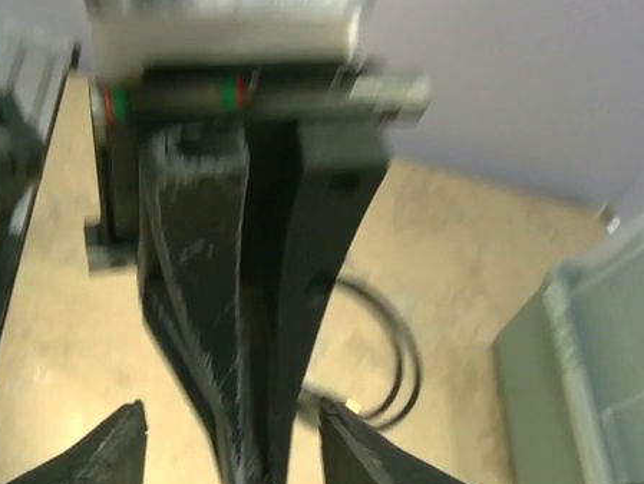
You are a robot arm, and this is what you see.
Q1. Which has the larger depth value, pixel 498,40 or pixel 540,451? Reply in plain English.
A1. Of pixel 498,40 and pixel 540,451, the more distant from the viewpoint is pixel 498,40.

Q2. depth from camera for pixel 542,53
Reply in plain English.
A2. Along the camera's viewing axis, pixel 542,53 is 72.7 cm out.

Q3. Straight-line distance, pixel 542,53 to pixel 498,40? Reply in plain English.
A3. A string stretched from pixel 542,53 to pixel 498,40 would measure 5.7 cm.

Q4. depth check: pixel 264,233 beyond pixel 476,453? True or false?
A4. false

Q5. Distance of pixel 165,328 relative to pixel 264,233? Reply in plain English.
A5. Pixel 165,328 lies at a distance from pixel 264,233 of about 5.2 cm.

